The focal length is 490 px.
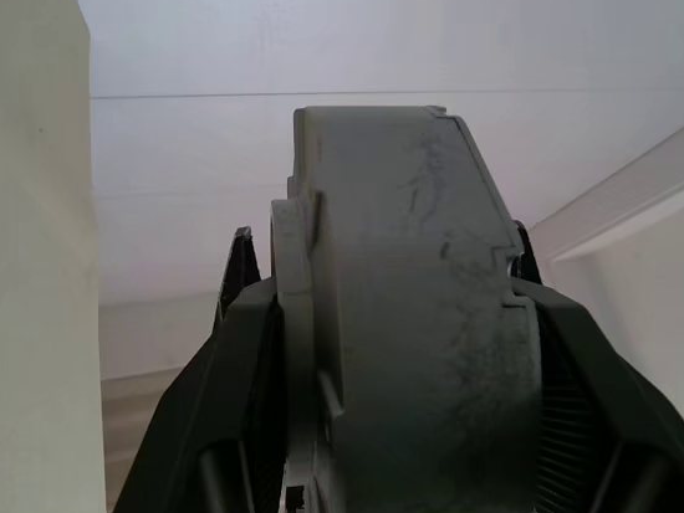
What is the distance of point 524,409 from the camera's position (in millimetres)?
70

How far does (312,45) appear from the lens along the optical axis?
0.50m

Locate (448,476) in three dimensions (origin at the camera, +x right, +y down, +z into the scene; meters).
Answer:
(0.015, 0.031, 0.070)

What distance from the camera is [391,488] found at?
2.69 inches

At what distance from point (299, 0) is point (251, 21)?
0.163 ft

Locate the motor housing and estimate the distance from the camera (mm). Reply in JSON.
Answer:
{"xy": [419, 353], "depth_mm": 72}

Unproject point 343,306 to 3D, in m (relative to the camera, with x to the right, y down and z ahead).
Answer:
(0.000, 0.007, 0.073)

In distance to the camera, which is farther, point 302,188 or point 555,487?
point 302,188

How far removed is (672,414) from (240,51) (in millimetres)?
505

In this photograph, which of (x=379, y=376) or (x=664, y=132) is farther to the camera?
(x=664, y=132)

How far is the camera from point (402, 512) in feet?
0.22

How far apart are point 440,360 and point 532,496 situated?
0.03 m

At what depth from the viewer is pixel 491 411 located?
2.76 inches

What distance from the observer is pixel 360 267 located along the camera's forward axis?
7.5 centimetres

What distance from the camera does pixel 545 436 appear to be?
7.1 cm

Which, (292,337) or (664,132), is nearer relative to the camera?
(292,337)

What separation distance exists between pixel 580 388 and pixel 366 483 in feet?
0.10

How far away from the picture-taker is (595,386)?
6.6cm
